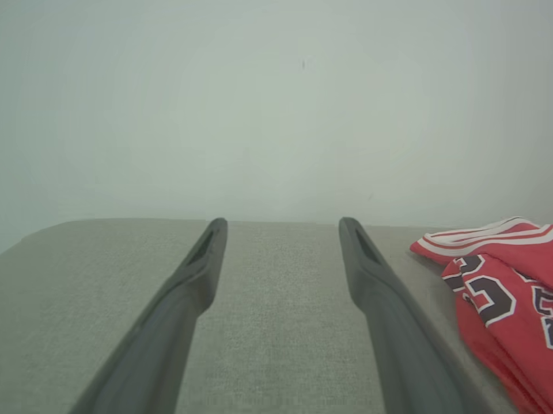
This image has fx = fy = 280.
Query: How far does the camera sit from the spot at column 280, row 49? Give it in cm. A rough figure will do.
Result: 51 centimetres.
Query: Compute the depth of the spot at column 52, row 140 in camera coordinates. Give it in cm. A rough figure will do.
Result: 56 centimetres.
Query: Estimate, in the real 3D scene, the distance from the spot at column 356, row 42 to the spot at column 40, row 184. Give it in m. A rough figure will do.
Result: 0.69 metres.
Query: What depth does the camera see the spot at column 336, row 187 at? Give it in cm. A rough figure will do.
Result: 61 centimetres.
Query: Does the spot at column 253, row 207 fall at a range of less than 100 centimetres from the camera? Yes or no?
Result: Yes.
